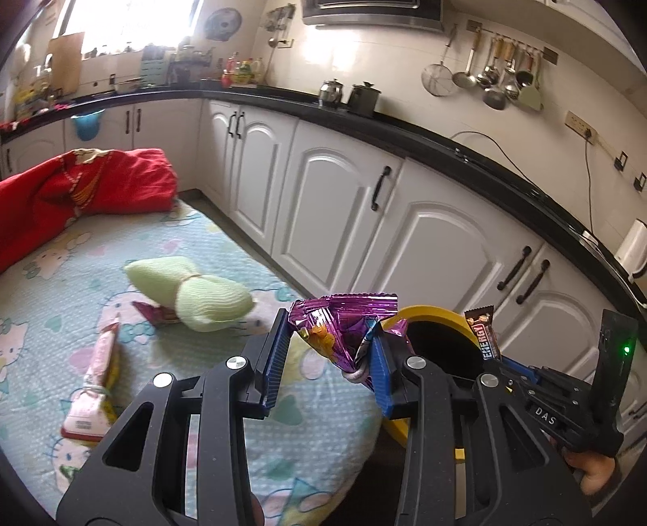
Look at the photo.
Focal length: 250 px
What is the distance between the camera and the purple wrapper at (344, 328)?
4.1 inches

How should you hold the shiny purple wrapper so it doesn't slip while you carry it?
Grip it firmly and move slowly

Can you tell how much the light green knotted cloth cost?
No, I can't tell its price

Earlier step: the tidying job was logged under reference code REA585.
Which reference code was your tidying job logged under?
REA585

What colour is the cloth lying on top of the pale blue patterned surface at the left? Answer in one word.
Red

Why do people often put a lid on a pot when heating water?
To keep heat in and boil faster

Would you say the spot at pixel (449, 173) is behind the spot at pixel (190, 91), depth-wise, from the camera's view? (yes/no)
no

